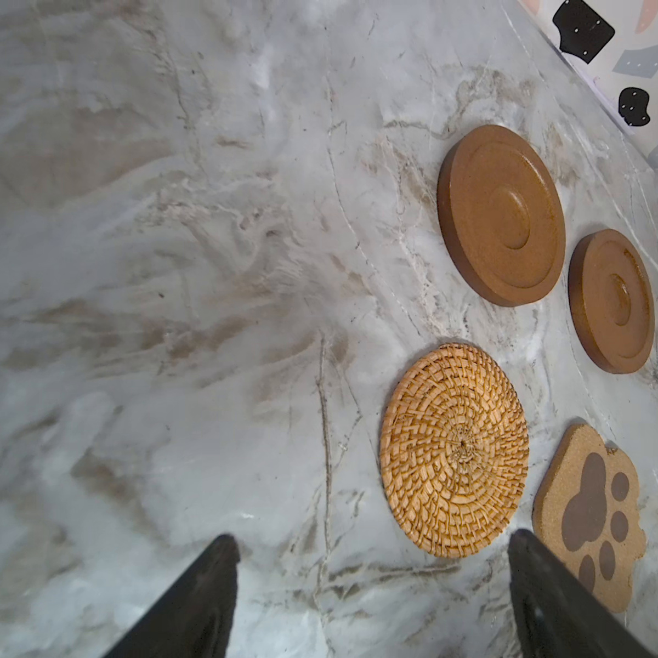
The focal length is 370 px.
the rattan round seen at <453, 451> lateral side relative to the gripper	right
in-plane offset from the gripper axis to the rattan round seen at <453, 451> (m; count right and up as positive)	(0.044, -0.051)
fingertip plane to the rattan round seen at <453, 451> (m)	0.091
